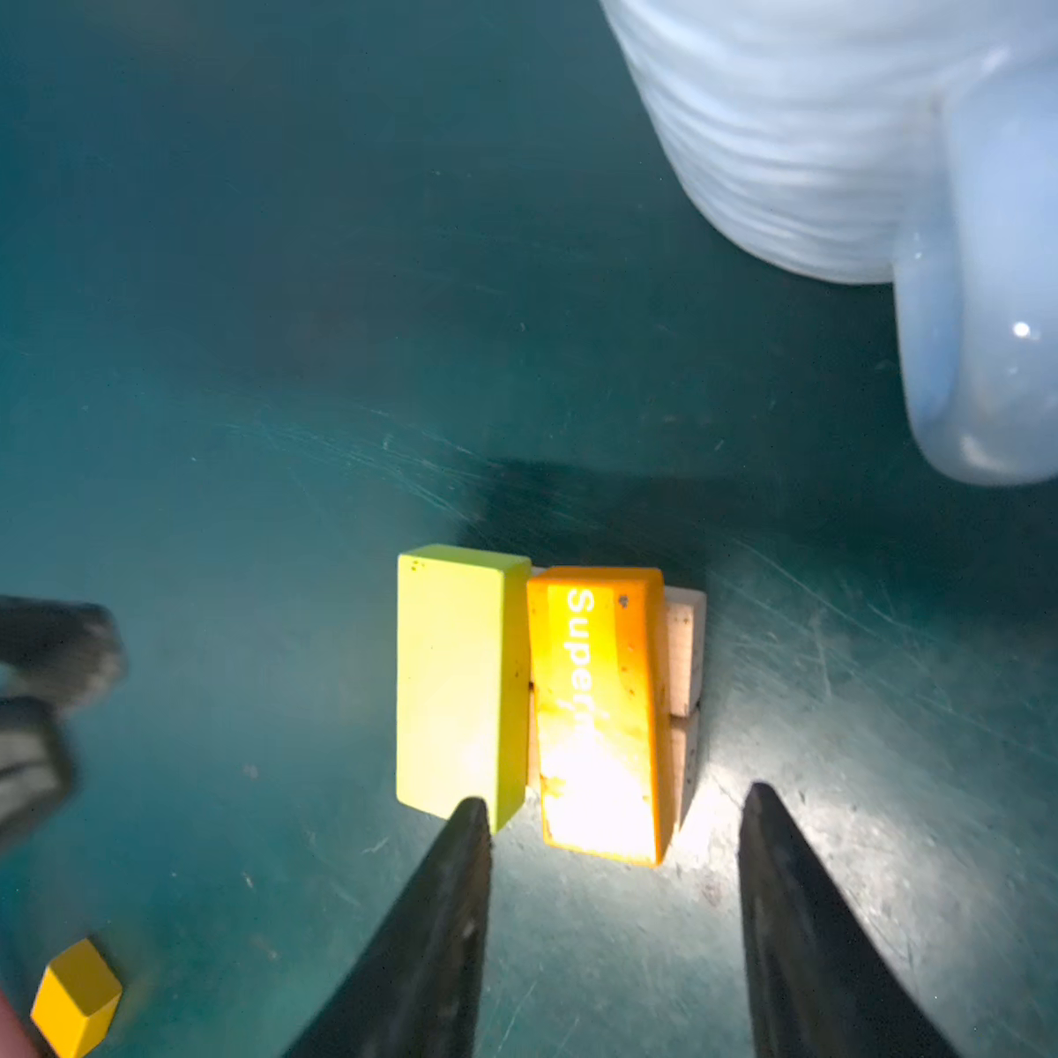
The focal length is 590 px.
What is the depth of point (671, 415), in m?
0.147
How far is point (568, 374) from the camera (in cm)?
15.7
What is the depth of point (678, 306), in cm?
14.5
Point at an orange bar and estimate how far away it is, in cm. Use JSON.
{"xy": [595, 611], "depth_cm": 12.8}
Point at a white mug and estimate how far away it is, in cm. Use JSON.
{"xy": [1007, 244], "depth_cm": 5.7}
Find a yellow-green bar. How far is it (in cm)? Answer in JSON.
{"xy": [460, 589], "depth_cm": 14.0}
